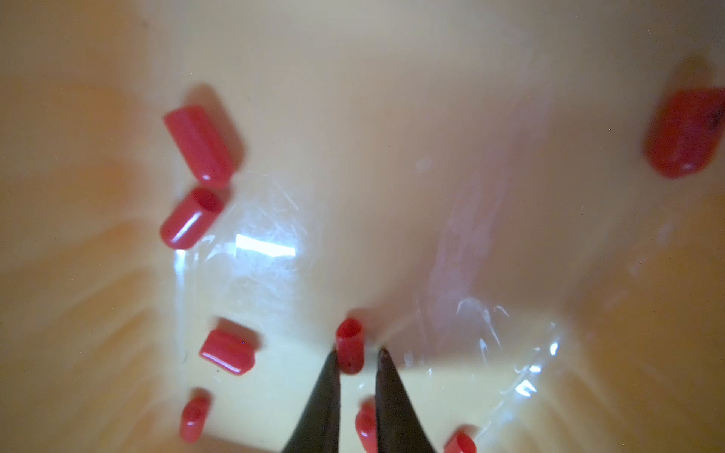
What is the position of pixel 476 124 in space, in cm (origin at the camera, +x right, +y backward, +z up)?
(3.1, -6.6, 2.3)

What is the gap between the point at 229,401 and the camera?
0.108 metres

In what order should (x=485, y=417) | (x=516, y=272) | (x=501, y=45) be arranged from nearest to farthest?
(x=501, y=45) < (x=516, y=272) < (x=485, y=417)

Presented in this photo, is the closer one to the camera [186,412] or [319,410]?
[319,410]

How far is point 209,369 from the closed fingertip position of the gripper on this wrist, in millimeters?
59

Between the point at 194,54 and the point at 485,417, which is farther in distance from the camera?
the point at 485,417

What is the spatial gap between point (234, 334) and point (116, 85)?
78 millimetres

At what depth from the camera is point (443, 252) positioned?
0.080 m

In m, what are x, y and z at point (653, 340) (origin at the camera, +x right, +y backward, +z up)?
(0.081, -0.069, -0.030)

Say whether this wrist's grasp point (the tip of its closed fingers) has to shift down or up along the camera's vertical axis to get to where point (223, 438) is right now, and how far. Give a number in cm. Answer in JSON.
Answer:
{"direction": "down", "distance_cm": 4.3}

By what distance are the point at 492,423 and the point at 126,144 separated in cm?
15.8

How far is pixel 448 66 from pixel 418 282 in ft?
0.190

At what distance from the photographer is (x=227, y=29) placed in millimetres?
59

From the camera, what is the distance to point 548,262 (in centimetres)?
7.9

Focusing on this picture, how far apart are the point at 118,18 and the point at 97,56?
0.033ft

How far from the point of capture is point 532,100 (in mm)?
63

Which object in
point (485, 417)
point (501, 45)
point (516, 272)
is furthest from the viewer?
point (485, 417)

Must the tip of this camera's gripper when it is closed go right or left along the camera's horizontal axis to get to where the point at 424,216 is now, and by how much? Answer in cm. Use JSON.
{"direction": "right", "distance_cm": 2.0}

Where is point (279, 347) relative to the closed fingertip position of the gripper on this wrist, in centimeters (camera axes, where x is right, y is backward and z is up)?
(-2.9, 0.0, 0.7)

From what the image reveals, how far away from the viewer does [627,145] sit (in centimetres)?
6.5

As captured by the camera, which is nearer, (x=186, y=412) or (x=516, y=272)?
(x=516, y=272)

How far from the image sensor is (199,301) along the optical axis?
0.088m

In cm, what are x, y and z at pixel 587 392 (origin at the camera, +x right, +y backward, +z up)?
(7.4, -8.1, -5.1)

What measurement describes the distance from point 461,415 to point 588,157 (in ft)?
0.331

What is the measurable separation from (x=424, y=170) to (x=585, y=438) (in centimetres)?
9.4

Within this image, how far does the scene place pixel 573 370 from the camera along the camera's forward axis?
0.280 feet

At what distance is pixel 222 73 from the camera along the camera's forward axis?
0.062m
